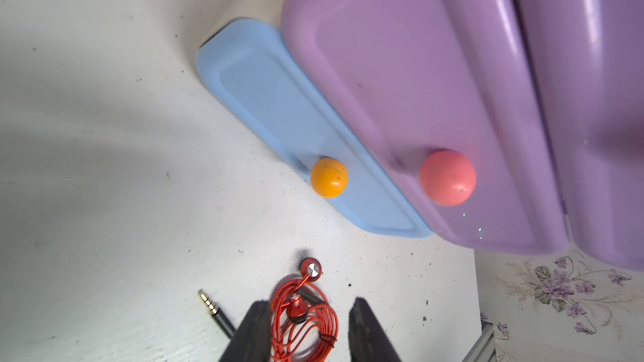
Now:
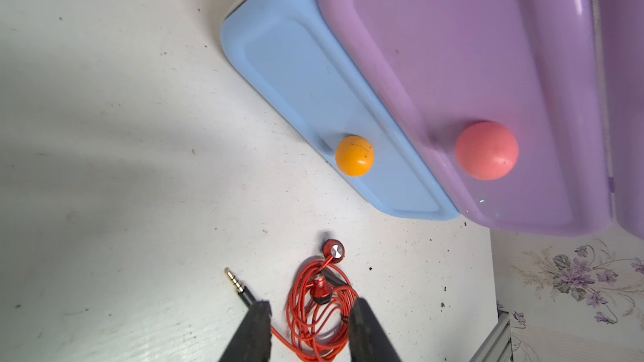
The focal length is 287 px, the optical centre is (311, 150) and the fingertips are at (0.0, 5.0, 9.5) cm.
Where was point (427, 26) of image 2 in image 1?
[387, 64]
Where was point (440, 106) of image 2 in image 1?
[404, 134]
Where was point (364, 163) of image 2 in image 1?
[337, 185]
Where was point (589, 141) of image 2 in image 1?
[543, 170]
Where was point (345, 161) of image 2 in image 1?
[319, 183]
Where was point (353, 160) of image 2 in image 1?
[327, 182]
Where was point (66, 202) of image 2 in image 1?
[34, 229]
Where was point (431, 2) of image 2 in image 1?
[389, 43]
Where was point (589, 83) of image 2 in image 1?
[533, 120]
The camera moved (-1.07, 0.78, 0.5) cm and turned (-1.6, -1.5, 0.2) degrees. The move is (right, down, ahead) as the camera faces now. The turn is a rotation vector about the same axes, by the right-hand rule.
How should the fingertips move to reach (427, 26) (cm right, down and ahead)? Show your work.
Match in image 1: (387, 64)
Lens distortion: small
With the camera's turn undone = (387, 64) rotated by (1.6, 1.5, -0.2) degrees = (395, 54)
Shift in x = 395 − 427 = -32 px
Pixels from centre = 395 − 311 = 84 px
Depth = (focal length × move right − pixels from centre × move ahead) / shift = (287 × (-1.07) − 84 × 0.5) / (-32) = (-307.09 − 42) / (-32) = -349.09 / (-32) = 10.9 cm
Right of the camera ≈ 4.4 cm
Down from the camera ≈ -4.4 cm
Offset = (right, down, depth) − fingertips = (4.4, -4.4, 10.9) − (0.0, 5.0, 9.5) = (4.4, -9.4, 1.4) cm
Between the fingers? no
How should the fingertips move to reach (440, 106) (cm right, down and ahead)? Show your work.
Match in image 1: (404, 134)
Lens distortion: small
With the camera's turn undone = (404, 134) rotated by (1.6, 1.5, -0.2) degrees = (412, 125)
Shift in x = 412 − 440 = -28 px
Pixels from centre = 412 − 311 = 101 px
Depth = (focal length × move right − pixels from centre × move ahead) / shift = (287 × (-1.07) − 101 × 0.5) / (-28) = (-307.09 − 50.5) / (-28) = -357.59 / (-28) = 12.8 cm
Right of the camera ≈ 5.8 cm
Down from the camera ≈ -1.8 cm
Offset = (right, down, depth) − fingertips = (5.8, -1.8, 12.8) − (0.0, 5.0, 9.5) = (5.8, -6.8, 3.3) cm
Between the fingers? no
